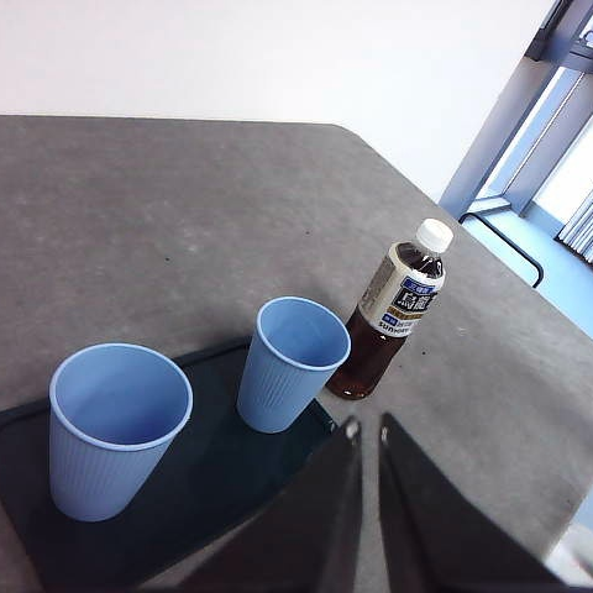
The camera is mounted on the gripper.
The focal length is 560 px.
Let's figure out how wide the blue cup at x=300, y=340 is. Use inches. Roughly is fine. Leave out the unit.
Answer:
3
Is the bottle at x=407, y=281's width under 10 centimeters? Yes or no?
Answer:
yes
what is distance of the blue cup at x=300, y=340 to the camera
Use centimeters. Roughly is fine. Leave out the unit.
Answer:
51
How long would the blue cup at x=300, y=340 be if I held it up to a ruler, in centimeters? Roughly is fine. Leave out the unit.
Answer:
12
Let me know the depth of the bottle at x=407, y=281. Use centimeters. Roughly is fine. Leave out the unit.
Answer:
49
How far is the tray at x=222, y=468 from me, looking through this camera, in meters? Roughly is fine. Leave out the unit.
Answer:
0.47
